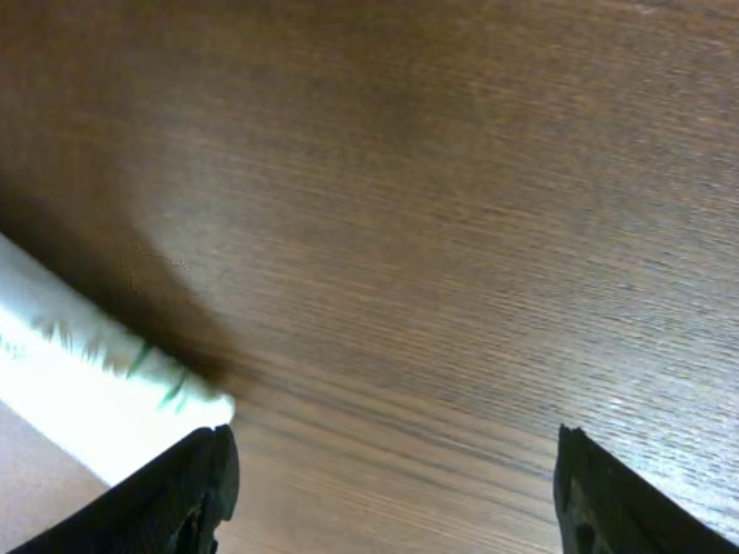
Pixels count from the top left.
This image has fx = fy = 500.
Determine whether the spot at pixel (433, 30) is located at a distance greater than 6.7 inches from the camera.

No

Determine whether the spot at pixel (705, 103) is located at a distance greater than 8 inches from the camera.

No

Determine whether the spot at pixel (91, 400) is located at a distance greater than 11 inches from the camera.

No

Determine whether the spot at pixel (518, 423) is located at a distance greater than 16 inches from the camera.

No

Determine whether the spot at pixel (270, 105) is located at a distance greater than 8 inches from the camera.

No

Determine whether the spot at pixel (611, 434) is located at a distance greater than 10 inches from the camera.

No

